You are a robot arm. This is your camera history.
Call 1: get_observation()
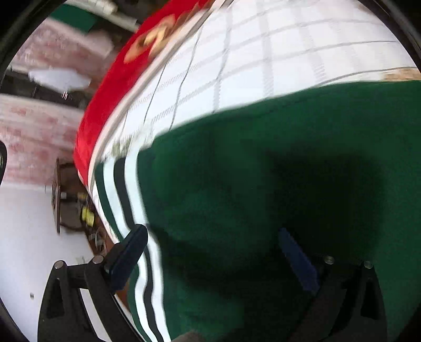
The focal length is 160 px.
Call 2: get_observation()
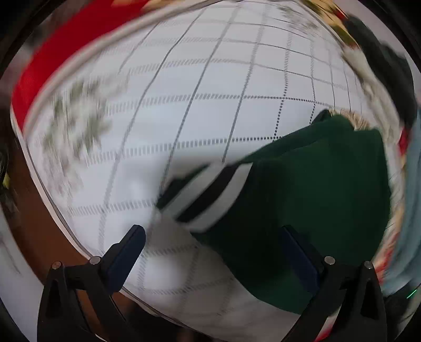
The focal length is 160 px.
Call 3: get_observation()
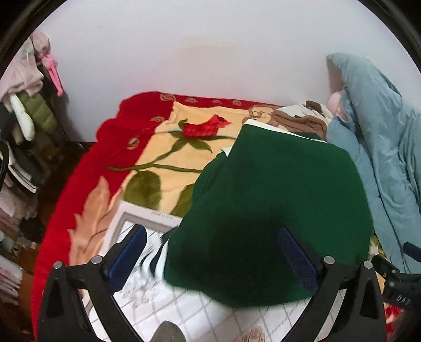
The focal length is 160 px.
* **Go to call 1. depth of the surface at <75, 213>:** 153.4 centimeters
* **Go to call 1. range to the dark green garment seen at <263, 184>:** 11.3 centimeters
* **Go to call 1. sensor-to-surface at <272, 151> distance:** 11.0 centimeters
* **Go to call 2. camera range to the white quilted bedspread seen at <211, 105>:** 16.3 centimeters
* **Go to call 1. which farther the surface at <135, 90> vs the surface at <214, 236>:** The surface at <135, 90>
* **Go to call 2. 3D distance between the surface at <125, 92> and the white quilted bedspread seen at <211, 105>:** 10.3 centimeters
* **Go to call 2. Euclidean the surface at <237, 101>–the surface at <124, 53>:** 17.3 centimeters
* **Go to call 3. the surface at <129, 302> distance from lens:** 27.9 centimeters
